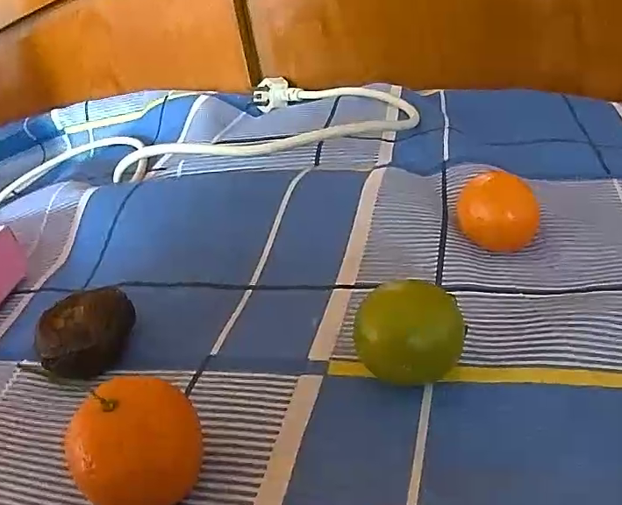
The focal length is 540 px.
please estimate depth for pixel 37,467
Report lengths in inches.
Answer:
roughly 6.1 in
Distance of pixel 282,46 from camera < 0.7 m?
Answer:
yes
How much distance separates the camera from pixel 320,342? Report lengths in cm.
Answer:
roughly 18.5 cm
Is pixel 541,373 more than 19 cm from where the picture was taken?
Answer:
no
